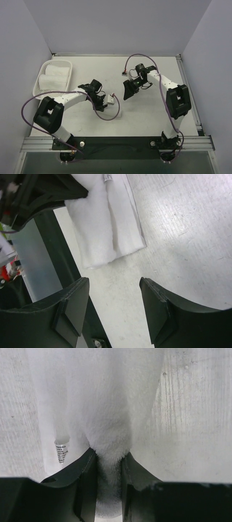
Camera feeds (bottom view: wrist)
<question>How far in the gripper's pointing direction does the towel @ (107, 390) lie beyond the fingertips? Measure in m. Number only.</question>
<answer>0.020</answer>
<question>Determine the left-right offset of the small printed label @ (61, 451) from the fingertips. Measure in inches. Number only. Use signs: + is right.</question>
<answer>-1.9</answer>
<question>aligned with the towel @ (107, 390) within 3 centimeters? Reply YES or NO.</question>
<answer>NO.</answer>
